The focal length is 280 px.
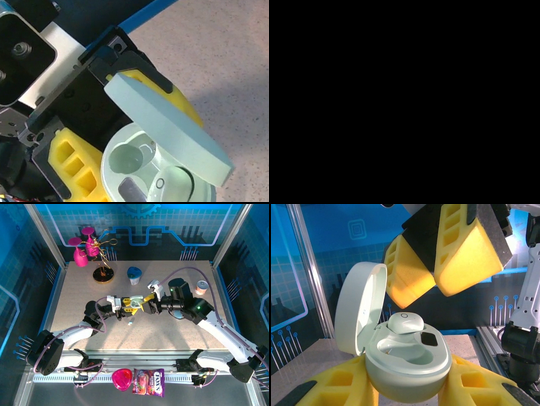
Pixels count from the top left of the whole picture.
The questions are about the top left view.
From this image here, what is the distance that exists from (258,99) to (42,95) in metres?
0.381

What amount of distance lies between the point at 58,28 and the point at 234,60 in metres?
0.427

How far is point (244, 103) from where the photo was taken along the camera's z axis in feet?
1.519

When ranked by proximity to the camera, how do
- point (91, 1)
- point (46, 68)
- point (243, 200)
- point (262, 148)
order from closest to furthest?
point (46, 68)
point (243, 200)
point (262, 148)
point (91, 1)

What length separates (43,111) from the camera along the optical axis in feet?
0.558

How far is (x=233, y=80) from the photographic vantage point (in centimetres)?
50.0

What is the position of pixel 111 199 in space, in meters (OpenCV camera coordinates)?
(-0.010, 0.044, 0.124)

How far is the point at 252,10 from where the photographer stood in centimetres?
59.0

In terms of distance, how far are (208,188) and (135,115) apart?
0.040 meters

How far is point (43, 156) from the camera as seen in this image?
0.506ft

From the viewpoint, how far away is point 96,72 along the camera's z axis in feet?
0.540

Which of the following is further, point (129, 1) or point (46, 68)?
point (129, 1)

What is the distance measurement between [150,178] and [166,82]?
5.1 cm

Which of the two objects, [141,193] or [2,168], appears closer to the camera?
[141,193]

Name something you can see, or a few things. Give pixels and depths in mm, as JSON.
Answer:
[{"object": "seated earbud", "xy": [167, 195], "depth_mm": 103}, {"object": "case", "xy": [132, 195], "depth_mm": 118}]

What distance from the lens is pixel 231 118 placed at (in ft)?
1.497

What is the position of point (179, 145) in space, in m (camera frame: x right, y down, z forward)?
(0.014, 0.014, 0.085)

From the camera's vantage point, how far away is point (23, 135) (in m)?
0.183
